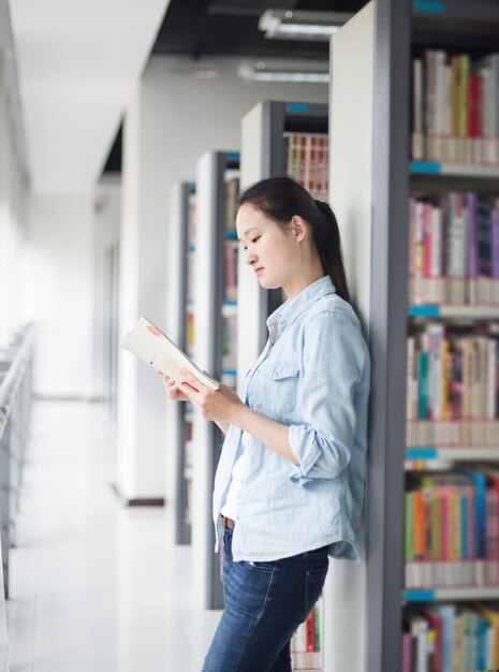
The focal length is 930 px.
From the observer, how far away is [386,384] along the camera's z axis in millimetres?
2066

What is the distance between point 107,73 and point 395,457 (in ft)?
15.8

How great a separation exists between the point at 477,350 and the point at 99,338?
1199 centimetres

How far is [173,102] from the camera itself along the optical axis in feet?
21.7

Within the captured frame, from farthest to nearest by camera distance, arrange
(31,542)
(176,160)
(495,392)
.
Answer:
(176,160)
(31,542)
(495,392)

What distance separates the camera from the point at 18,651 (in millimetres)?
3635

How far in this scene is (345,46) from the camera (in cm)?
244

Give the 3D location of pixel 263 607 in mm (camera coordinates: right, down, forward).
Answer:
(29, 569, 1949)

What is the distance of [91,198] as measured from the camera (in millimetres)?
14148

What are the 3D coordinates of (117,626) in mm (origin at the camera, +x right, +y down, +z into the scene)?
(-563, 1238, 3959)

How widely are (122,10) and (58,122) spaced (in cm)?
336

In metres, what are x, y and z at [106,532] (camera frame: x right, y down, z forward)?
(-0.87, 1.20, 5.64)

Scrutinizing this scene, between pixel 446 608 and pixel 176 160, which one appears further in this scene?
pixel 176 160

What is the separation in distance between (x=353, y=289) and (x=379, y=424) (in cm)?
40

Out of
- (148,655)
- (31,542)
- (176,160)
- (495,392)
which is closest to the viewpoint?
(495,392)

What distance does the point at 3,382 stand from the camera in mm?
3516

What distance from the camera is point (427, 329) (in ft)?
6.93

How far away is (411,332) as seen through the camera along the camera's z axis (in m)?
2.13

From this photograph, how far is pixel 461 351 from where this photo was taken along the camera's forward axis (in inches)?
81.5

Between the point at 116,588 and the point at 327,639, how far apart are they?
2.20 metres

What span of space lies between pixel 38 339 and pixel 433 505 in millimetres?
12411

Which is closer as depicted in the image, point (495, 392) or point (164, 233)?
point (495, 392)

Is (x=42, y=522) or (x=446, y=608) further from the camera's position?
(x=42, y=522)
